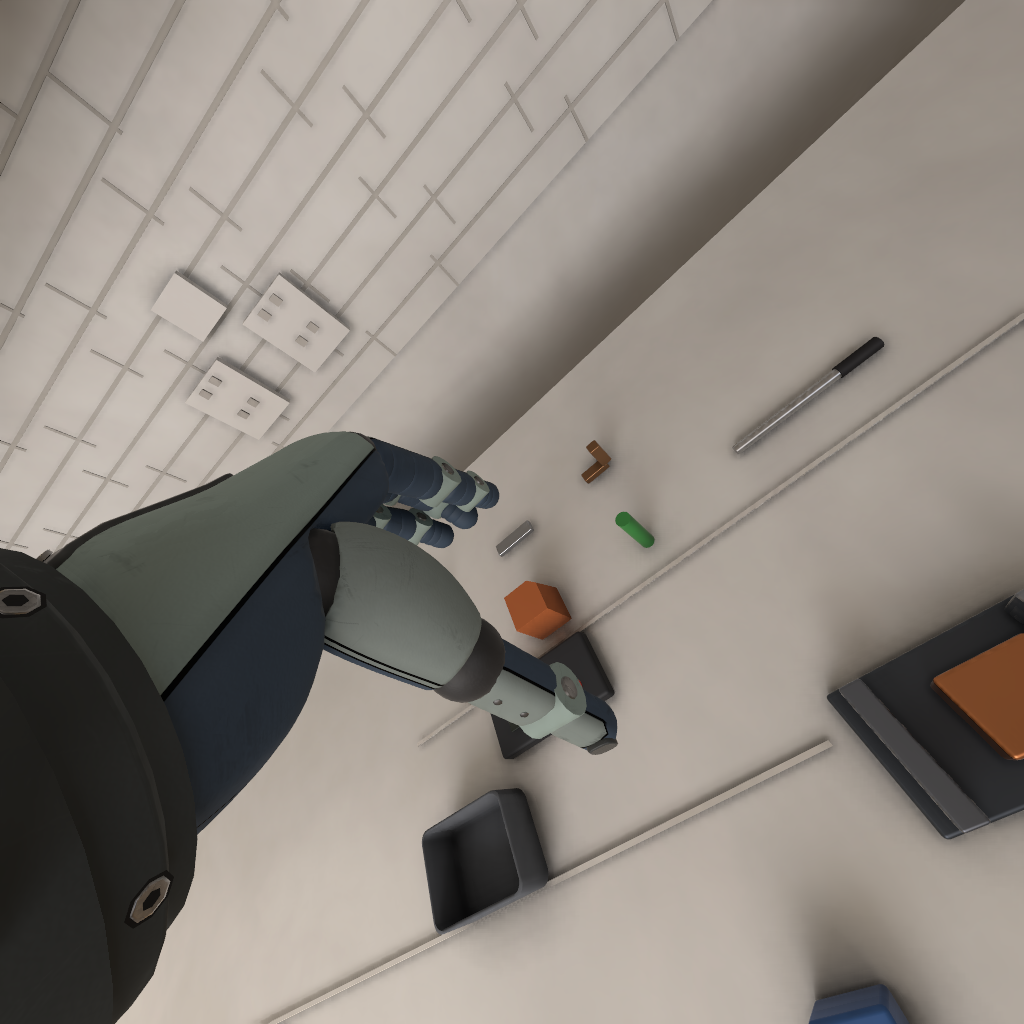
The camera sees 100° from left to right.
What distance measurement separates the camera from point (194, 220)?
76.7 centimetres

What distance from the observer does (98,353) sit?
85.1 cm

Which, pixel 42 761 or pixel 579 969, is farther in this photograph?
pixel 579 969

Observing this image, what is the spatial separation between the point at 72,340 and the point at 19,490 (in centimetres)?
42.4

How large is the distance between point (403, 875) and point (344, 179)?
1088 millimetres

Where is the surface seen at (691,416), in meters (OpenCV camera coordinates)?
(0.205, -0.109, 0.490)

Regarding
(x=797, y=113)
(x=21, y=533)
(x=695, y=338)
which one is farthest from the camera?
(x=21, y=533)

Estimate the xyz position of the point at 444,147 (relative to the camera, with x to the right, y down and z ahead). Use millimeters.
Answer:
(-127, -687, 809)

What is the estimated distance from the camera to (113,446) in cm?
97.9

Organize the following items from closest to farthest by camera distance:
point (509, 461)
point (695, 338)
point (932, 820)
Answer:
point (932, 820)
point (695, 338)
point (509, 461)

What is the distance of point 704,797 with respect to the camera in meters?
0.343

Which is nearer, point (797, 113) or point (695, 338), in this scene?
point (695, 338)

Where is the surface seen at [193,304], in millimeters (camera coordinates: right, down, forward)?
(-614, -400, 828)

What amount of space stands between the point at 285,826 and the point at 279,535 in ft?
2.608

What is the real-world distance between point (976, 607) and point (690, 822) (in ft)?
0.845

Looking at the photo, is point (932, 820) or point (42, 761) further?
point (932, 820)

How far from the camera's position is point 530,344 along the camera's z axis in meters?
1.153

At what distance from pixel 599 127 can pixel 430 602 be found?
1.145 meters

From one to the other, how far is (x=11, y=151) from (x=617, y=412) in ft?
3.249

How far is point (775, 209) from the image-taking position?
534 mm

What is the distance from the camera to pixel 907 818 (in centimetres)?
27.5

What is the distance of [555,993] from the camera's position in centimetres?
35.3

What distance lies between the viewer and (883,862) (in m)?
0.273
